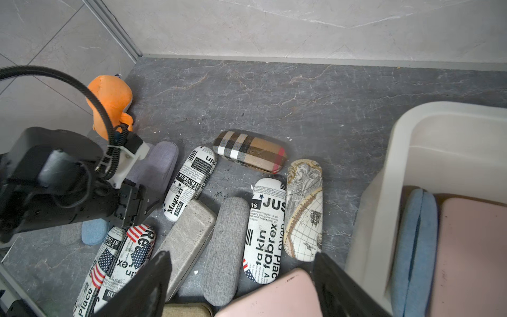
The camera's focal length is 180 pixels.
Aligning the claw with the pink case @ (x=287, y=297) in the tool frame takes 61mm to the right and 189mm down.
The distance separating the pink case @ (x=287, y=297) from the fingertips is 215mm.
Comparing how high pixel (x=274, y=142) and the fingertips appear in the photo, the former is higher.
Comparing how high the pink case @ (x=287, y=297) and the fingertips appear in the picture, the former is lower.
